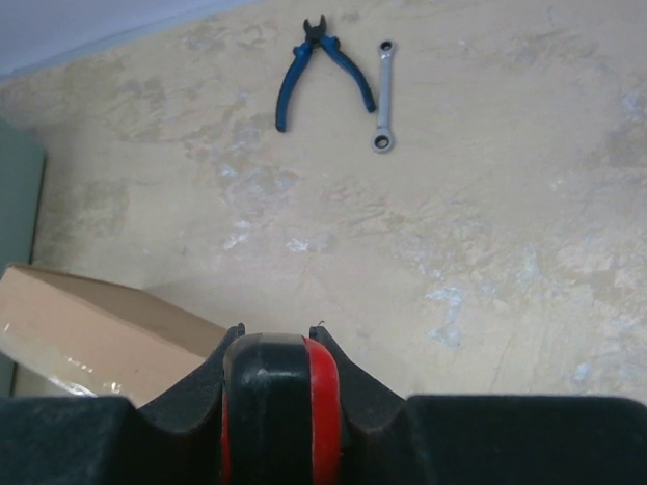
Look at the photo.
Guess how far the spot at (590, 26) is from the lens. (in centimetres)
47.9 cm

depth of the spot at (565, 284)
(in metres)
0.421 m

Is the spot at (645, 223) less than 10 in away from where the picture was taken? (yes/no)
no

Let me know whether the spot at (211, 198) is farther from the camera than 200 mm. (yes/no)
yes

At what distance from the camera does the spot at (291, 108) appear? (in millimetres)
536 mm

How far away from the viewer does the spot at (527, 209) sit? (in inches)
17.6 in

